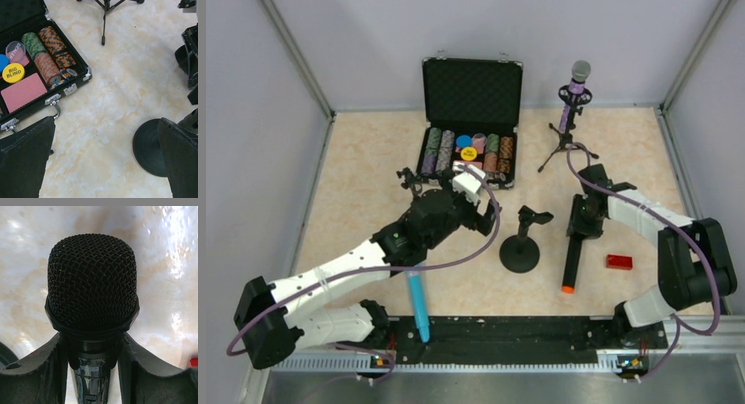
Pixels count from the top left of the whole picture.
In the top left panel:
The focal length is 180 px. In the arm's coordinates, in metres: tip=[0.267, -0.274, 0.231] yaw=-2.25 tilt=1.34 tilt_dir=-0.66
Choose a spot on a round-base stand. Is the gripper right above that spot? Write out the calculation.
Round-base stand: pixel (145, 144)
Going straight down, the gripper lands at: (109, 160)
Offset right in the picture ≈ 0.068 m
Offset up in the picture ≈ 0.026 m
Picture right, in the arm's axes = (cos(yaw), sin(yaw)) = (cos(-2.25), sin(-2.25)) = (-0.628, -0.778)
Picture up, in the arm's axes = (-sin(yaw), cos(yaw)) = (0.778, -0.628)
Move = offset right * picture right + offset up * picture up = 0.068 * (-0.628, -0.778) + 0.026 * (0.778, -0.628) = (-0.022, -0.069) m
Goal = tip + move = (0.267, -0.274) + (-0.022, -0.069) = (0.245, -0.343) m
Distance to move = sqrt((-0.022)^2 + (-0.069)^2) = 0.072 m
Lined up (within 0.02 m)? 0.072 >= 0.02, so no
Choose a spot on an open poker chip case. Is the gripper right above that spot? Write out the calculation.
Open poker chip case: pixel (71, 88)
Going straight down, the gripper lands at: (109, 160)
Offset right in the picture ≈ -0.077 m
Offset up in the picture ≈ 0.136 m
Picture right, in the arm's axes = (cos(yaw), sin(yaw)) = (cos(-2.25), sin(-2.25)) = (-0.628, -0.778)
Picture up, in the arm's axes = (-sin(yaw), cos(yaw)) = (0.778, -0.628)
Move = offset right * picture right + offset up * picture up = -0.077 * (-0.628, -0.778) + 0.136 * (0.778, -0.628) = (0.154, -0.026) m
Goal = tip + move = (0.267, -0.274) + (0.154, -0.026) = (0.421, -0.300) m
Distance to move = sqrt(0.154^2 + (-0.026)^2) = 0.156 m
Lined up (within 0.02 m)? 0.156 >= 0.02, so no
